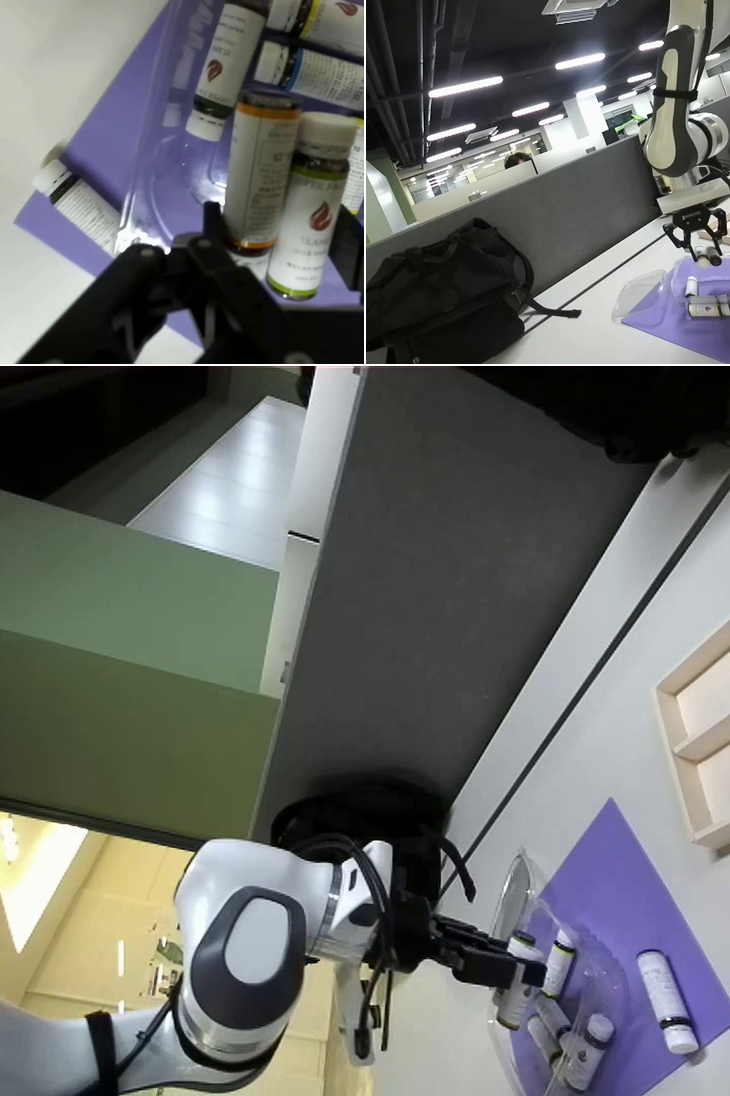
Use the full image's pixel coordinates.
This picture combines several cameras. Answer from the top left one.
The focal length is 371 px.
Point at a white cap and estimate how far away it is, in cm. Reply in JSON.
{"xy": [205, 126], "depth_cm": 21.0}
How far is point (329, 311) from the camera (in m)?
0.096
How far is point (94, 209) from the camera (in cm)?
23.1
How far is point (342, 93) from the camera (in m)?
0.204
